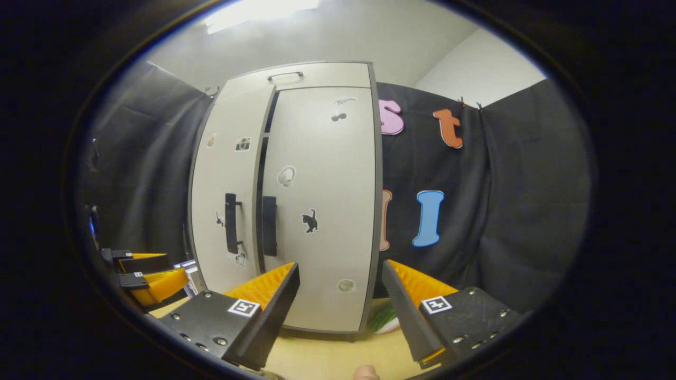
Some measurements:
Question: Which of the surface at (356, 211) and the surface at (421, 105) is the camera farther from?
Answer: The surface at (421, 105)

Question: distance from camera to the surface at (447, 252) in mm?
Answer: Around 704 mm

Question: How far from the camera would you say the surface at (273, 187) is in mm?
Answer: Around 348 mm

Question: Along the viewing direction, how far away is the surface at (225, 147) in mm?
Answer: Around 319 mm

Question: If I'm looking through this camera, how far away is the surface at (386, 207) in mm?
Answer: Around 718 mm

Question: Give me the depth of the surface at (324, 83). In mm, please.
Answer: Around 376 mm

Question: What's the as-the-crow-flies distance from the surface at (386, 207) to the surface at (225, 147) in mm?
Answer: Around 650 mm

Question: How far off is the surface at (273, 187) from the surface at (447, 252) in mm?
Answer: Around 873 mm

